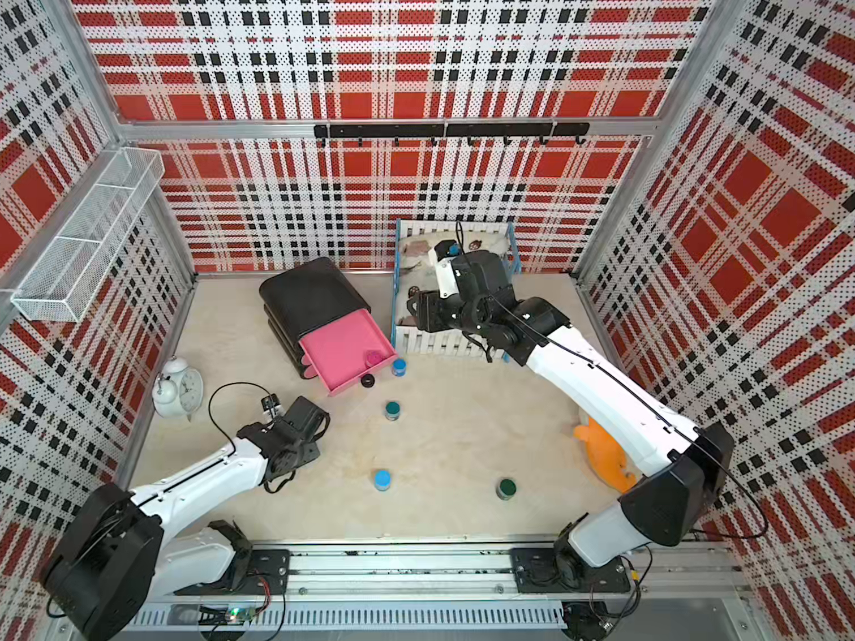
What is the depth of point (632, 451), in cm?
45.7
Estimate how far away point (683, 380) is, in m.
0.882
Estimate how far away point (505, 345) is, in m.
0.536
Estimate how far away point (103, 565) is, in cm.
41.2
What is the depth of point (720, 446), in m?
0.424
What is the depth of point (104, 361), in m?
0.889
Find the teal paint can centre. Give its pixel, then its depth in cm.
(392, 409), 94.1 cm
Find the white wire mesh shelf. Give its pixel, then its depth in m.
(59, 287), 0.697 m
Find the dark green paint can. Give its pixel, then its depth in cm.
(505, 490), 81.4 cm
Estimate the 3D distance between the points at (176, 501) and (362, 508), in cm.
44.9
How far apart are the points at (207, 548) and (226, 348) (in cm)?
55.2
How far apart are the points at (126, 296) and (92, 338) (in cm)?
14.4
